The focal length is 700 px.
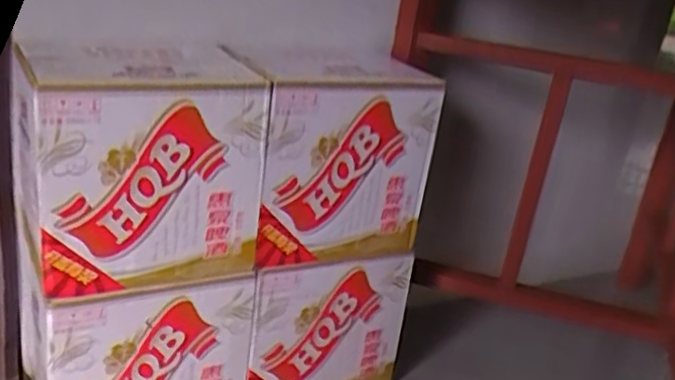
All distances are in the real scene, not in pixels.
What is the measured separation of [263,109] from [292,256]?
24.2cm

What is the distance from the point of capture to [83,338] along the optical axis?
0.956 m

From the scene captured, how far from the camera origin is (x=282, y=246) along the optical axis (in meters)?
1.058

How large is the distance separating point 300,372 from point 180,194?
41.1 centimetres

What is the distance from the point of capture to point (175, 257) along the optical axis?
0.982 meters

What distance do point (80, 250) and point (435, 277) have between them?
662 millimetres

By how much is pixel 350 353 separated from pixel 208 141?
0.496m

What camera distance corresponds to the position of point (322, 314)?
116.3cm

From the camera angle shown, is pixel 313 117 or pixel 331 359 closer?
pixel 313 117

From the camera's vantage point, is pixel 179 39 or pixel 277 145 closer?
pixel 277 145

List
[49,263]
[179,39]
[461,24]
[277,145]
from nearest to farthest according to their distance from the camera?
[49,263], [277,145], [179,39], [461,24]

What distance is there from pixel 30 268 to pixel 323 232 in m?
0.467

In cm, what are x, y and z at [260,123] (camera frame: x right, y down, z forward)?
(-10.7, -9.2, 96.6)

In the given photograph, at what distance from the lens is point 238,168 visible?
966mm

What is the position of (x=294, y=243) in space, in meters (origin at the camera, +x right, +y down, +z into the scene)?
(-0.066, 0.081, 1.059)

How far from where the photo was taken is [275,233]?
1.047m

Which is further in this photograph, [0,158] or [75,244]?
[0,158]

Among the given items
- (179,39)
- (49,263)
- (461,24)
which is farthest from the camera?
(461,24)

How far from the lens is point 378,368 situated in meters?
1.262

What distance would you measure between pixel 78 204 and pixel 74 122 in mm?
108

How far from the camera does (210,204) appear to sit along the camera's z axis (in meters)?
0.973

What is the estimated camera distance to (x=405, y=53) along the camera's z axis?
1205 millimetres

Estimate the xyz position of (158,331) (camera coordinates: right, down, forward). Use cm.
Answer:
(-26.2, 20.7, 101.5)
